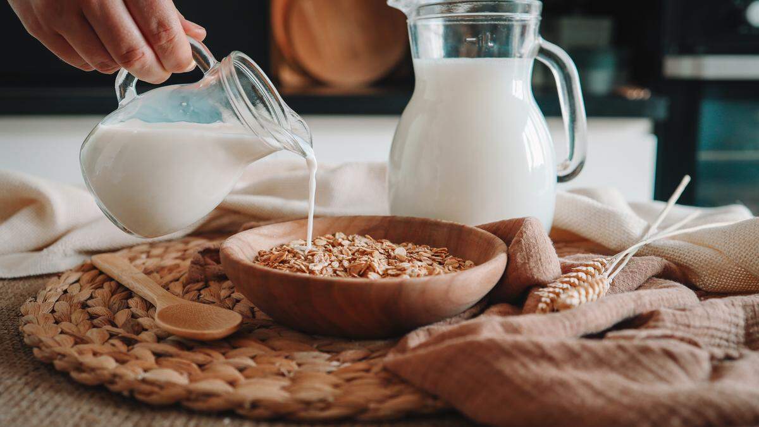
Could you estimate how far the braided straw mat is from the camera (meters)? Answer: Roughly 0.581 meters.
How far is the braided straw mat near (209,370) from the wooden bowl rim near (365,281) (meters)? Answer: Roughly 0.100 meters.
Judging by depth only, is the wooden bowl rim near (365,281) nearer to the viewer than pixel (210,159)? Answer: Yes.
Depth reading at the wooden bowl near (364,294) (meters)? Answer: Roughly 0.582 meters.
Pixel (599,214) — depth (meters)? Answer: Roughly 0.820 meters.
Say whether the wooden spoon is located less than 0.5 meters from the camera that shot this. Answer: No.
Give me the depth of pixel (429,50). Use meters. Answer: Roughly 0.772 meters.
